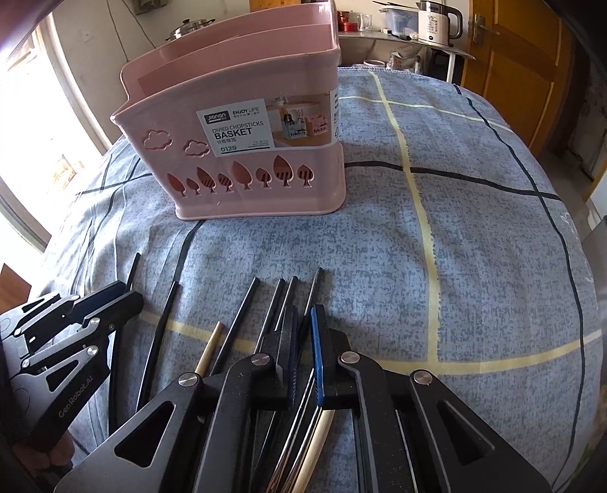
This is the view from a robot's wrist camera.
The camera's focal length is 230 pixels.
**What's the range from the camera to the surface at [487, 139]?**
19.5cm.

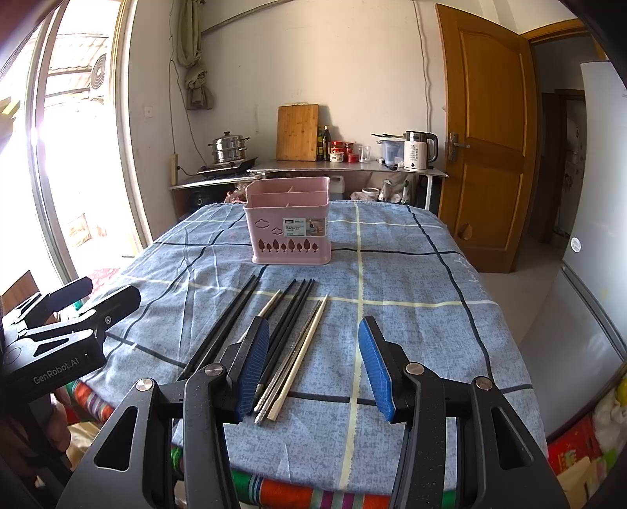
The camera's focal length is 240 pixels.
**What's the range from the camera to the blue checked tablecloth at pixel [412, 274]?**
38.4cm.

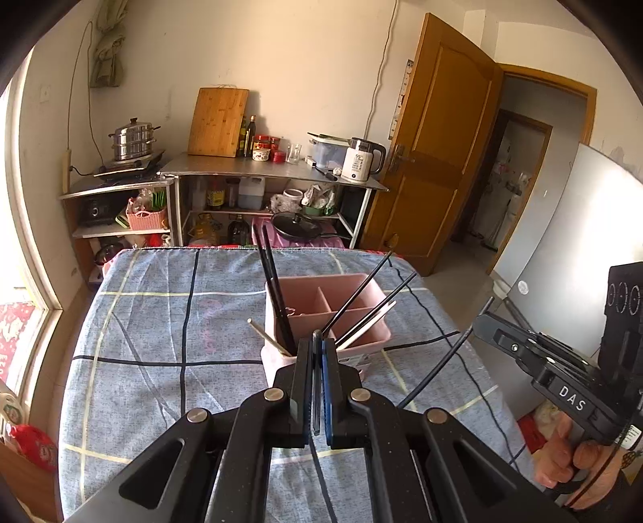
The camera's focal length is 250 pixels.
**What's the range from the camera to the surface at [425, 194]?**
150.2cm.

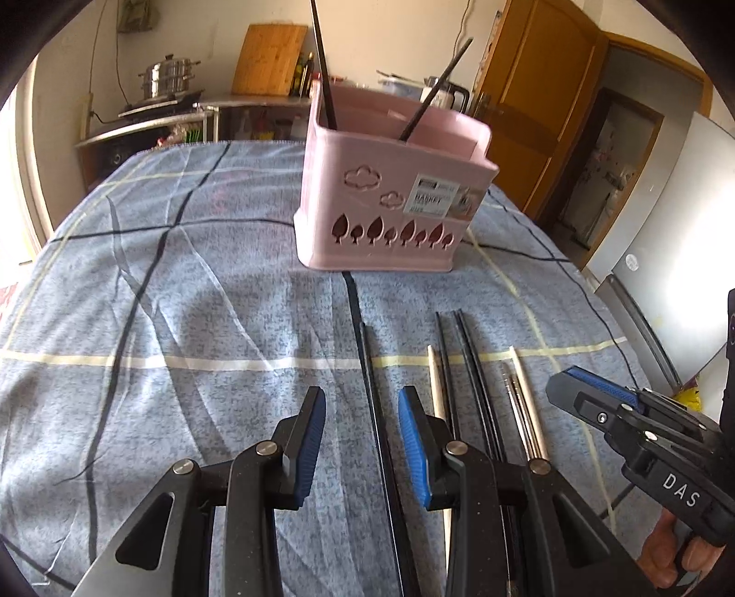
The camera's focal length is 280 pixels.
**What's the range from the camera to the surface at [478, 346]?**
20.3cm.

